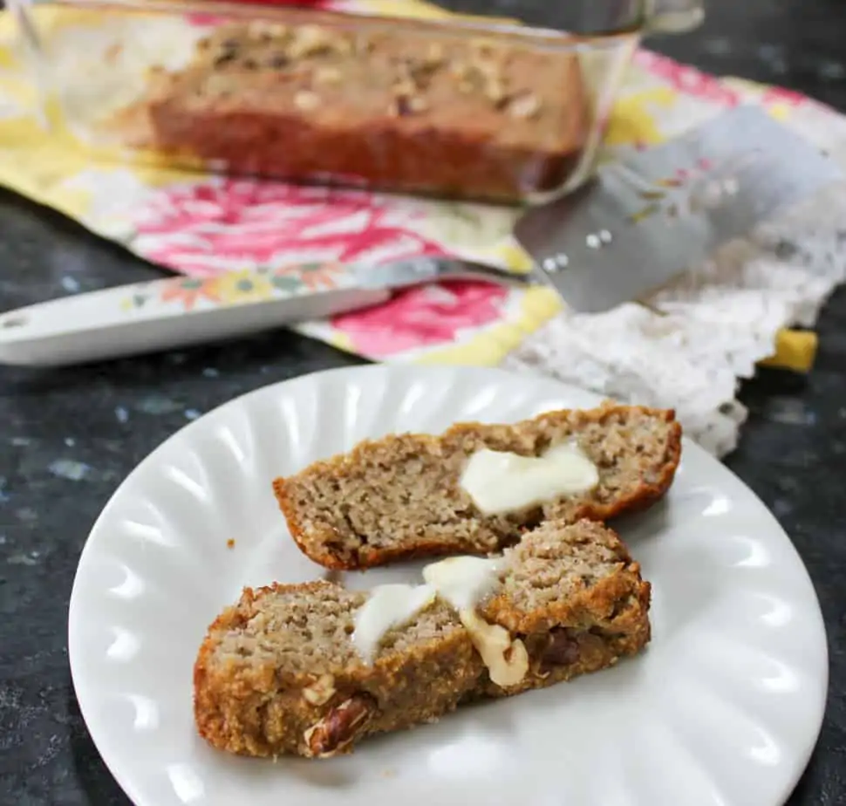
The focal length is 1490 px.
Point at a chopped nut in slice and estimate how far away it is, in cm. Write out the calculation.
Pixel: (496, 650)
Edges: (464, 610), (521, 679)
Span in the image = √((521 - 464)² + (679 - 610)²) = 89 px
Real span ≈ 2.0 cm
Depth = focal length × real span / span in the image = 1490 × 2.0 / 89 = 33.5 cm
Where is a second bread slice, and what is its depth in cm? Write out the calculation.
Pixel: (437, 505)
Edges: (287, 519), (678, 446)
Span in the image = √((678 - 287)² + (519 - 446)²) = 398 px
Real span ≈ 9.7 cm
Depth = focal length × real span / span in the image = 1490 × 9.7 / 398 = 36.3 cm
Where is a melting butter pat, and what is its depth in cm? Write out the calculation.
Pixel: (527, 477)
Edges: (460, 486), (596, 468)
Span in the image = √((596 - 460)² + (486 - 468)²) = 137 px
Real span ≈ 3.3 cm
Depth = focal length × real span / span in the image = 1490 × 3.3 / 137 = 35.9 cm
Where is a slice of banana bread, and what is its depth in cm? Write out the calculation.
Pixel: (420, 659)
Edges: (197, 701), (647, 590)
Span in the image = √((647 - 197)² + (701 - 590)²) = 463 px
Real span ≈ 10.1 cm
Depth = focal length × real span / span in the image = 1490 × 10.1 / 463 = 32.5 cm
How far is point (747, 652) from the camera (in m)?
0.33
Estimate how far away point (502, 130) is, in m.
0.48
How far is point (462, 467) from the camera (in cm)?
36.8
